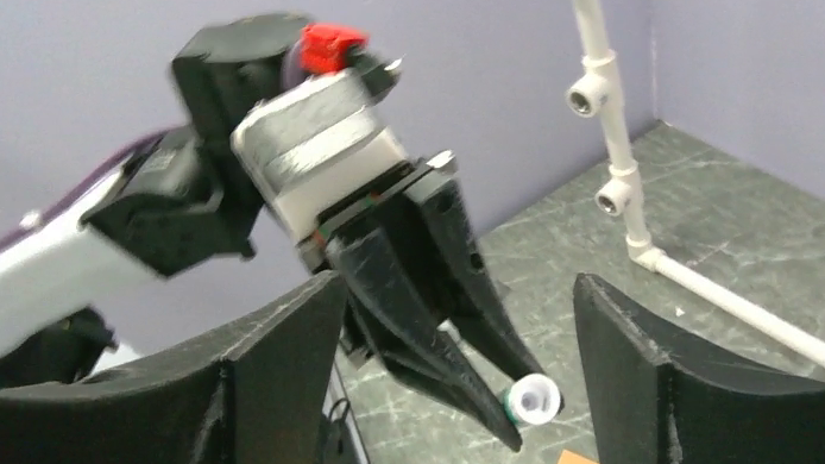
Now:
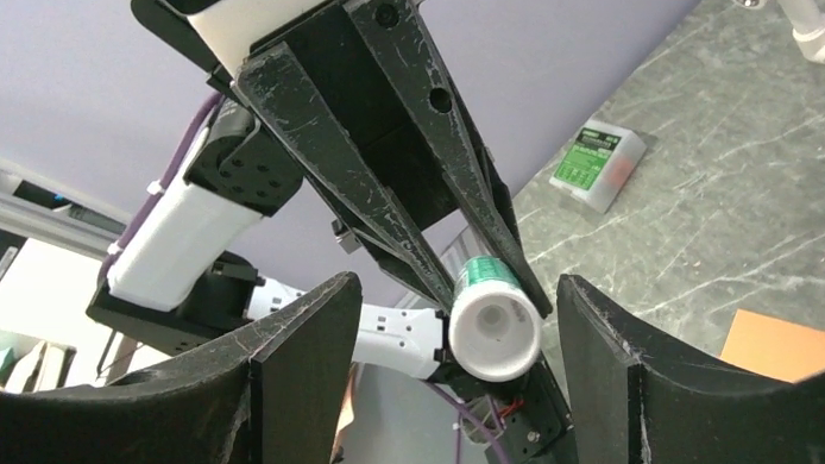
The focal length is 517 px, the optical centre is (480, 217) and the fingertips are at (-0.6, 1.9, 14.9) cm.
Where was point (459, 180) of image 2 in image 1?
[496, 323]
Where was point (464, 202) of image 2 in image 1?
[502, 340]
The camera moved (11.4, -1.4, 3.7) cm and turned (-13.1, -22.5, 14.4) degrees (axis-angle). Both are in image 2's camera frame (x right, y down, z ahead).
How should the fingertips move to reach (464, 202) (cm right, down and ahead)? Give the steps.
Same point in image 1: (502, 340)
Lens distortion: small
Corrected for the turn = (502, 340) rotated by (13.1, 22.5, -14.4) degrees = (734, 189)
Parallax in x = 734 - 464 = 270 px
Pixels from centre = 734 - 480 = 254 px
Depth = (focal length * move right - pixels from centre * move ahead) / parallax = (517 * 11.4 - 254 * 3.7) / 270 = (5893.8 - 939.8) / 270 = 4954 / 270 = 18.3 cm
Right of the camera = (x - centre x) * depth / focal length = (464 - 480) * 18.3 / 517 = -0.6 cm
Down from the camera = (y - centre y) * depth / focal length = (202 - 217) * 18.3 / 517 = -0.5 cm
From the fingertips = (right, down, depth) - fingertips = (-0.6, -0.5, 18.3) - (-0.6, 1.9, 14.9) = (0.0, -2.4, 3.4) cm
Between the fingers? no
